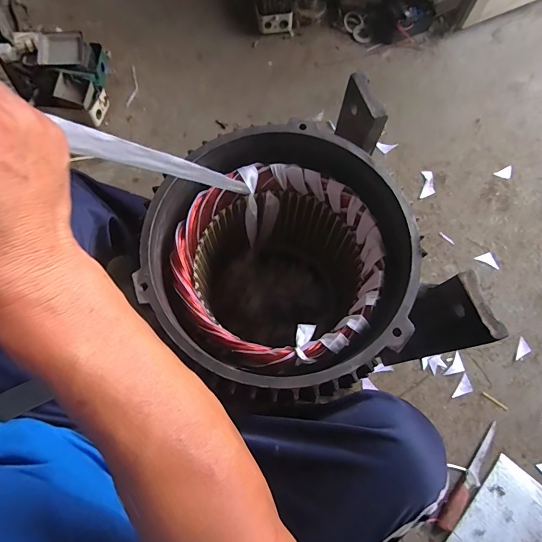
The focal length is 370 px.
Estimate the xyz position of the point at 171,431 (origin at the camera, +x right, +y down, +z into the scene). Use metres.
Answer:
(-0.056, 0.089, 0.207)

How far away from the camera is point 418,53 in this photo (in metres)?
1.105

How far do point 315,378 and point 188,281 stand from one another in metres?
0.221

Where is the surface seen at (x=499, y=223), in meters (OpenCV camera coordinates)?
(0.586, -0.122, 0.952)

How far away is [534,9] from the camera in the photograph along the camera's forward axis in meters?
1.163

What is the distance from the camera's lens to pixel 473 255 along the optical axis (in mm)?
927

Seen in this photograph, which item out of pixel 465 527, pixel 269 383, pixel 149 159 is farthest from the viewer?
pixel 465 527

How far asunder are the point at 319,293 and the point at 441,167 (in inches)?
19.60

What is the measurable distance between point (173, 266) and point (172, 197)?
9.5 centimetres

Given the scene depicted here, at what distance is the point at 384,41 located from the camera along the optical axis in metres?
1.120

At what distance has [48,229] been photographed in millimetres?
185

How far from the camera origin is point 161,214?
491 mm

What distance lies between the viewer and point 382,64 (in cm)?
109.8

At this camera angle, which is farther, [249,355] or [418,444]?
[249,355]

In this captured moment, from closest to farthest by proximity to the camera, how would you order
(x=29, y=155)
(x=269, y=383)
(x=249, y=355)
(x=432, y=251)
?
(x=29, y=155) → (x=269, y=383) → (x=249, y=355) → (x=432, y=251)

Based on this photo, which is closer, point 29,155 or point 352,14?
point 29,155

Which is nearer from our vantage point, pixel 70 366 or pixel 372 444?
pixel 70 366

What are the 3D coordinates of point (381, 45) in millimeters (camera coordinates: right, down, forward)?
(333, -683, 1123)

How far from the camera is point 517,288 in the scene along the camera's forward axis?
2.949 feet

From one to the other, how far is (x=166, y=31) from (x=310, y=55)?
444 mm

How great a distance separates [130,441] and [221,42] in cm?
120.4

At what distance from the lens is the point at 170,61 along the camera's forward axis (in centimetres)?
109.6

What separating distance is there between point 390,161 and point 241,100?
0.459 meters
